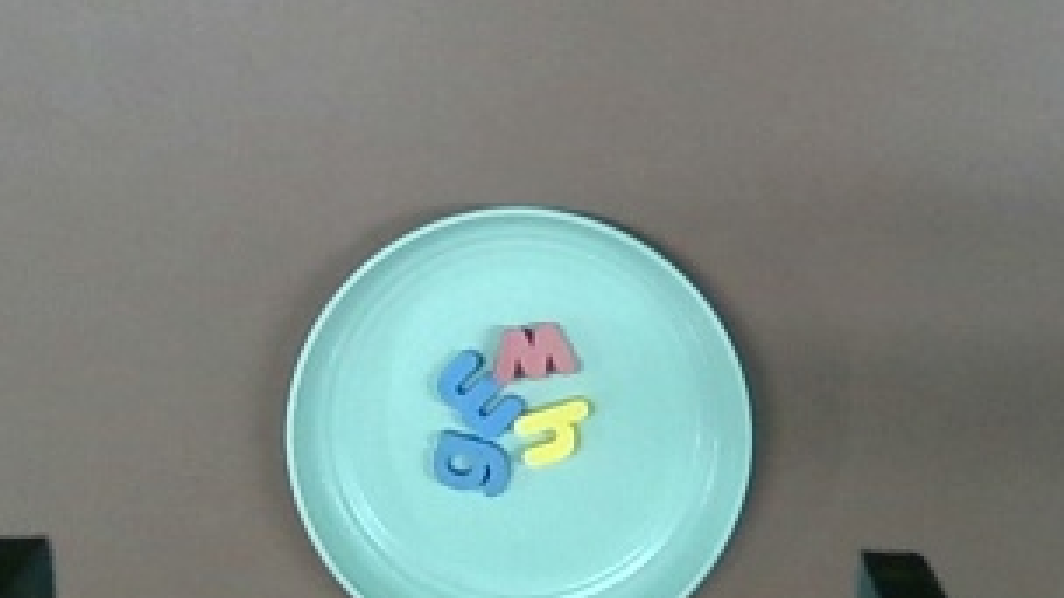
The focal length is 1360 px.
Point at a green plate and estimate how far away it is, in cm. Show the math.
Position in the image: (558, 564)
Endpoints: (288, 435), (750, 435)
Span in the image = 750 − 288 = 462 px
True span ≈ 19.9 cm
Distance = focal length × true span ÷ span in the image = 1360 × 19.9 ÷ 462 = 58.6 cm
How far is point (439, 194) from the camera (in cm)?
60.2
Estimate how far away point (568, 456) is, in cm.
60.0
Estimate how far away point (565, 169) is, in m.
0.602
